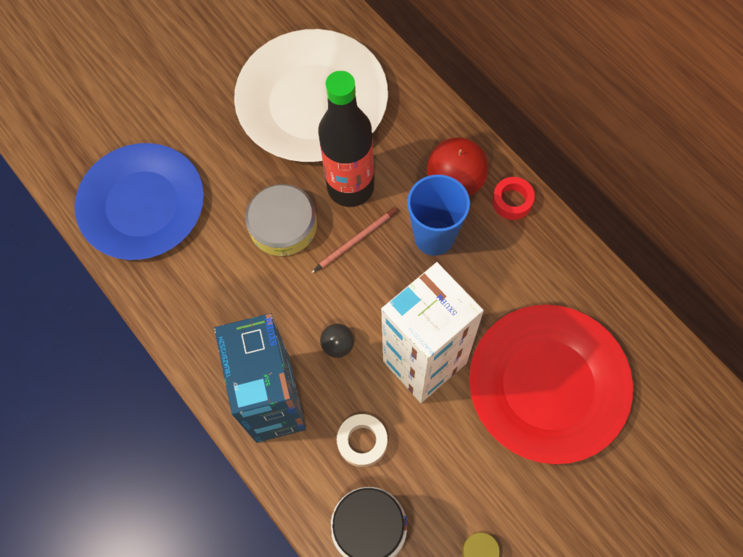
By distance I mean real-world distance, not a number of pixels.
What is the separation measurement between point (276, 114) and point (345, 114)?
0.246 m

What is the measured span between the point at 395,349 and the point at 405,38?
31.56 inches

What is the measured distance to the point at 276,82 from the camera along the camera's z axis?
1.138 metres

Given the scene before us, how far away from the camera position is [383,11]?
1534mm

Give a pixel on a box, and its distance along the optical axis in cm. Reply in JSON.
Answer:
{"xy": [259, 378], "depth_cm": 83.6}

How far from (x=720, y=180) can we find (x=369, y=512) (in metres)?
0.582

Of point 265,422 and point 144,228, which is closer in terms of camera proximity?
point 265,422

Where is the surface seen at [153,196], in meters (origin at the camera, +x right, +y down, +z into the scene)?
(-0.274, -0.103, 1.084)

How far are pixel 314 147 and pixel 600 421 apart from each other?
0.482 metres

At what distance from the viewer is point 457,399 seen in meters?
0.990

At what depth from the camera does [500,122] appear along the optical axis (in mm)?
1429

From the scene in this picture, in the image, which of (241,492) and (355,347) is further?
(241,492)

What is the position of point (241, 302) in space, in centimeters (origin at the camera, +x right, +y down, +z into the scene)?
(-15.7, 2.9, 103.6)

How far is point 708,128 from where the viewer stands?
100.0 centimetres

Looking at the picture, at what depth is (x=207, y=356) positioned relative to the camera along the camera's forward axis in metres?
1.014

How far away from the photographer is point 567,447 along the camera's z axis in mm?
956

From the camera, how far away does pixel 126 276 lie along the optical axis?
41.40 inches

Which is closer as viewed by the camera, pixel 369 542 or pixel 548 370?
pixel 369 542
